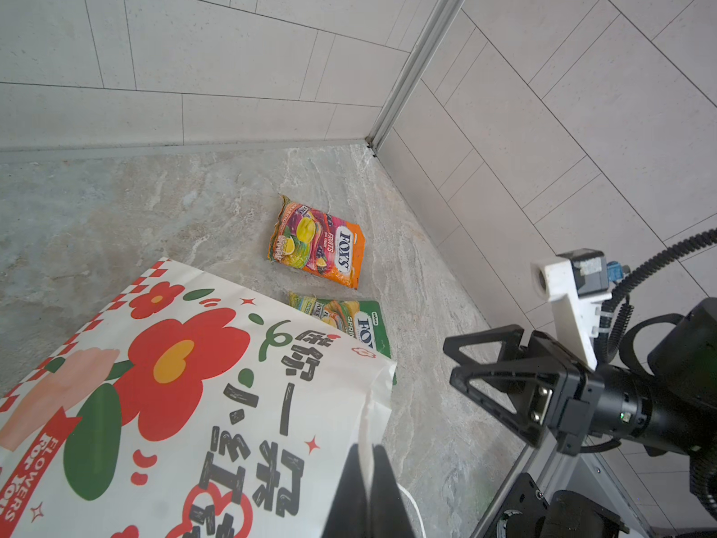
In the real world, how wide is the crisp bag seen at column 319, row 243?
My estimate is 167mm.
